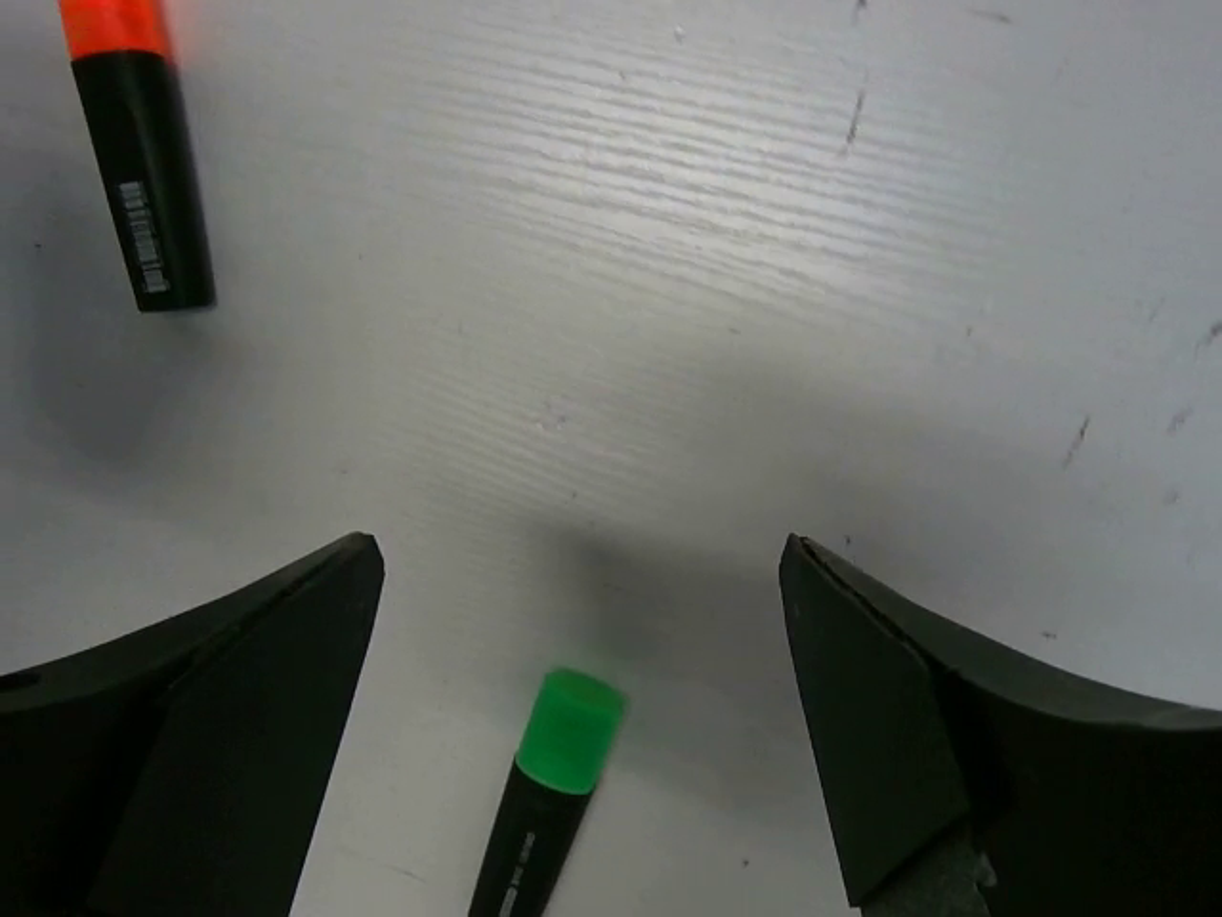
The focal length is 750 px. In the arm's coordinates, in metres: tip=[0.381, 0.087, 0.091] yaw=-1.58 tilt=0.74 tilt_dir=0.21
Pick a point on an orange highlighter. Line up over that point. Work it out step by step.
Orange highlighter: pixel (125, 71)
Spot straight below the gripper: (642, 482)
Error right in the picture: about -0.150 m
Error up in the picture: about 0.119 m
Picture right, in the arm's axes = (cos(yaw), sin(yaw)) = (cos(-1.58), sin(-1.58)) = (-0.009, -1.000)
Picture up, in the arm's axes = (-sin(yaw), cos(yaw)) = (1.000, -0.009)
Move = error right * picture right + error up * picture up = -0.150 * (-0.009, -1.000) + 0.119 * (1.000, -0.009) = (0.120, 0.149) m
Target = tip + move = (0.381, 0.087) + (0.120, 0.149) = (0.501, 0.236) m
Length of the move = sqrt(0.120^2 + 0.149^2) = 0.191 m
Lined up before moving (within 0.02 m)? 0.191 >= 0.02, so no
